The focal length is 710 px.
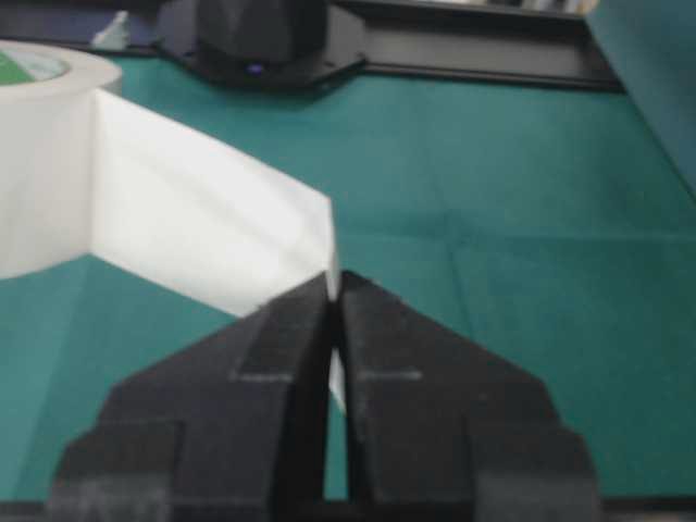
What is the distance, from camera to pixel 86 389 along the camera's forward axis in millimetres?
318

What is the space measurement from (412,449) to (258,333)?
40mm

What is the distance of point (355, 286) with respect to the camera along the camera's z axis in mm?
141

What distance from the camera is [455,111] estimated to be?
0.56 m

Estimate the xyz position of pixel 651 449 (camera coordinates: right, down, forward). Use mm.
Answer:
(147, 85, 338)

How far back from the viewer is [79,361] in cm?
32.9

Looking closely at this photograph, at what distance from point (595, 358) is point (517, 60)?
13.51 inches

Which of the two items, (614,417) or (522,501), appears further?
(614,417)

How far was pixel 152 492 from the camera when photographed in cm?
6.7

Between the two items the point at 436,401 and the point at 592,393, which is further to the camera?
the point at 592,393

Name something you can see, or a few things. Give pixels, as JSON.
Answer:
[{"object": "strip", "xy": [208, 223]}]

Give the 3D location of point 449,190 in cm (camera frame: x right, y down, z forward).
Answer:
(7.1, -5.5, 47.8)

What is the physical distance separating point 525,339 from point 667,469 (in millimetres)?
92

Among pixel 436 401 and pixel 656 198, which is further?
pixel 656 198

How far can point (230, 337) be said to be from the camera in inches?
4.18

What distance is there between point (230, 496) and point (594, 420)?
12.35 inches

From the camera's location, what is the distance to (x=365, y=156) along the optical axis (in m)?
0.50

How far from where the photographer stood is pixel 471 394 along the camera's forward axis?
3.34 inches
